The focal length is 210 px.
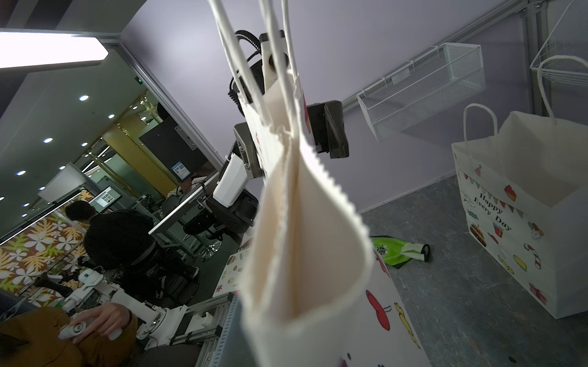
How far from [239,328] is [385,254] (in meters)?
0.574

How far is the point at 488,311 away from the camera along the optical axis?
1.378 ft

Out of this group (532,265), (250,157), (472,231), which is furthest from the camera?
(472,231)

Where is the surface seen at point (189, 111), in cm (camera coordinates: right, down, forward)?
(-38.9, -22.9, 75.3)

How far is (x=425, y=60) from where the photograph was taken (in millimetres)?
583

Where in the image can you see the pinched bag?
[302, 239]

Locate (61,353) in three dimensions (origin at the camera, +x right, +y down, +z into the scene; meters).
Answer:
(-0.722, 0.504, 0.636)

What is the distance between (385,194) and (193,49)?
81.5 centimetres

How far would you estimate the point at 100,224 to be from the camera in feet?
6.879

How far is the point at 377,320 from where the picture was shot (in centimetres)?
7.5

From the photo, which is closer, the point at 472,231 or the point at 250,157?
the point at 250,157

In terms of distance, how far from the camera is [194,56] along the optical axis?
660 millimetres

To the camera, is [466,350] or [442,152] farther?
[442,152]

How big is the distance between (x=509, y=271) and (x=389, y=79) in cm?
52.6

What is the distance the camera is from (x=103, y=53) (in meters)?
0.553

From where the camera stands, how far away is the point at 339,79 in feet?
2.128

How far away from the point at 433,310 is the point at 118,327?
1.008 metres

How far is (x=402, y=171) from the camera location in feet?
2.474
